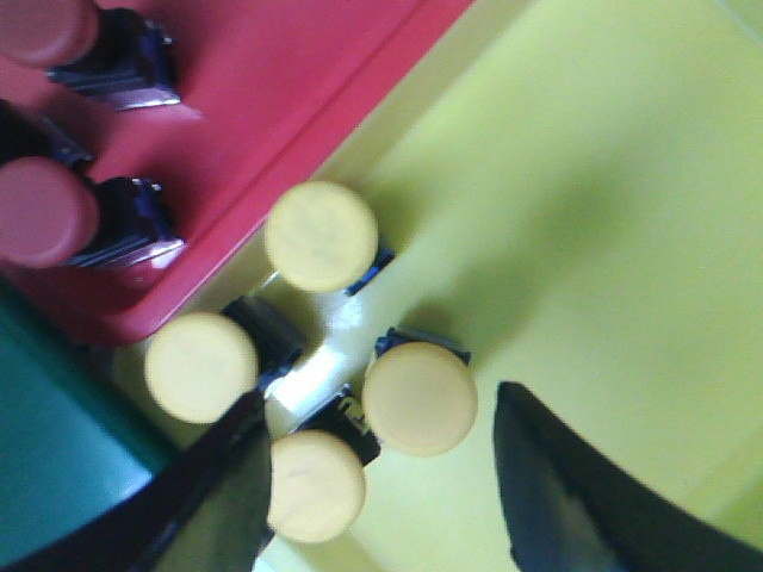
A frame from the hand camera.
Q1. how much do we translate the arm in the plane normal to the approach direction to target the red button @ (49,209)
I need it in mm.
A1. Move 115 mm to the left and 21 mm up to align with the red button @ (49,209).

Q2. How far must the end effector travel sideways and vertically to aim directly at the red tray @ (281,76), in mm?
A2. Correction is 49 mm to the left and 60 mm up.

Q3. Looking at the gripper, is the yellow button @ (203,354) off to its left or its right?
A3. From what I can see, left.

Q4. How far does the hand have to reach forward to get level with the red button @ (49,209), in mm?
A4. 96 mm from the fingertips.

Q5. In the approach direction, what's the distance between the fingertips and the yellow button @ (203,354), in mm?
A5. Approx. 78 mm.

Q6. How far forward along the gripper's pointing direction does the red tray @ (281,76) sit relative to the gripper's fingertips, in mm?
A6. Something like 187 mm.

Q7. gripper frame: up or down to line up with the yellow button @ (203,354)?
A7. In the tool frame, pointing straight at the yellow button @ (203,354) requires the gripper to move down.

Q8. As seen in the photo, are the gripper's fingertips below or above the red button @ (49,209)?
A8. In the photo, the gripper's fingertips are below the red button @ (49,209).

